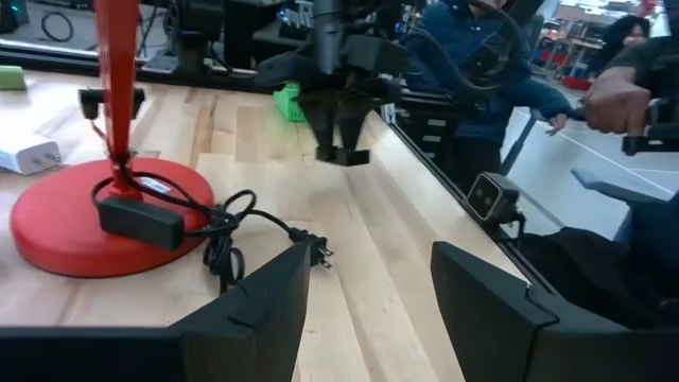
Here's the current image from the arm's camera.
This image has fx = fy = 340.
lens-to-pixel column 563, row 186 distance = 267.2 cm
pixel column 372, row 156 depth value = 51.4 cm
distance pixel column 372, row 156 to pixel column 180, row 98 = 34.4 cm
viewer distance to pixel column 521, row 347 = 6.3 cm
pixel column 488, row 51 depth estimate = 73.5 cm
